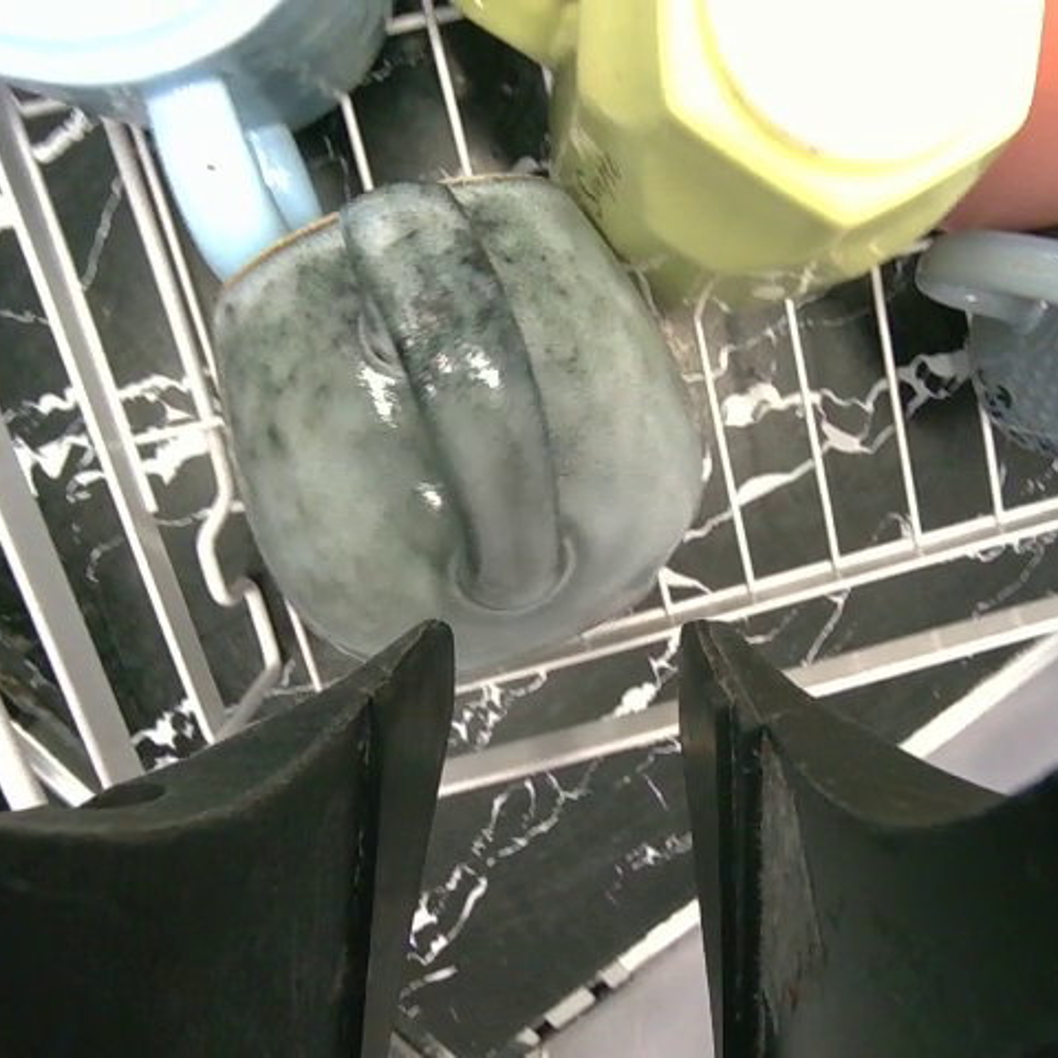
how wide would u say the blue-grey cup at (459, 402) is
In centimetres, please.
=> Maybe 8.5 cm.
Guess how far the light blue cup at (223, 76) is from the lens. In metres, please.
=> 0.150 m, roughly.
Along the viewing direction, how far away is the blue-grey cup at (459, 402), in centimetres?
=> Maybe 12.7 cm.
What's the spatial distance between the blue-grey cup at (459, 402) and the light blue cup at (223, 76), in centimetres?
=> About 8.0 cm apart.
